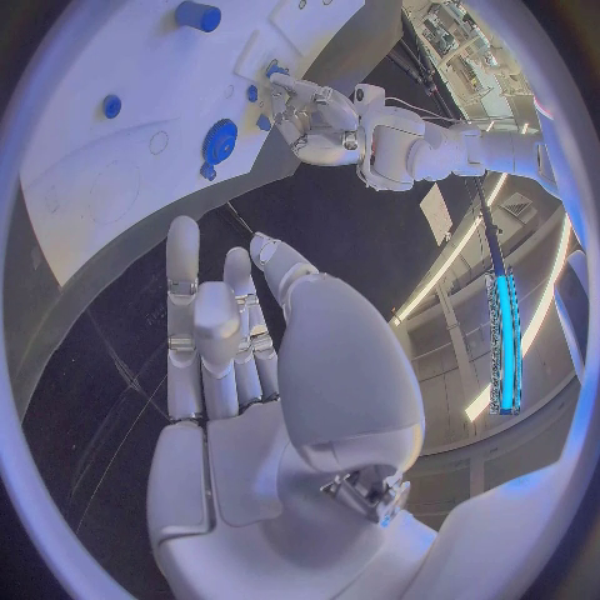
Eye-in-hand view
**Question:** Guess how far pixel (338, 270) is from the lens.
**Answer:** about 40.8 inches

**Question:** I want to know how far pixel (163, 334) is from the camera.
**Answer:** about 22.2 inches

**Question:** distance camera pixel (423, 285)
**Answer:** about 76.1 inches

